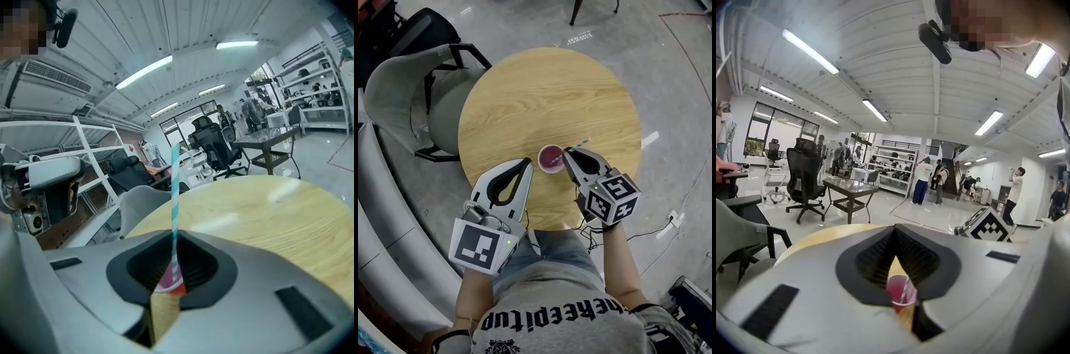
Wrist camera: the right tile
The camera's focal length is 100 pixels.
1. the depth at the spot at x=826, y=130?
About 4.24 metres
2. What depth does the camera see the spot at x=919, y=207 at?
About 2.80 metres
3. Camera distance of the spot at x=838, y=181?
About 1.37 metres
4. How far is the spot at x=876, y=109 from me, looking through this camera?
About 2.38 metres
5. How far off is the spot at x=971, y=153 from whoever took this picture?
About 3.90 metres
6. I want to know how far the spot at x=876, y=109 is from the spot at x=811, y=114.
About 3.56 metres
7. From the spot at x=971, y=153, how far is the spot at x=919, y=207?
About 3.47 metres
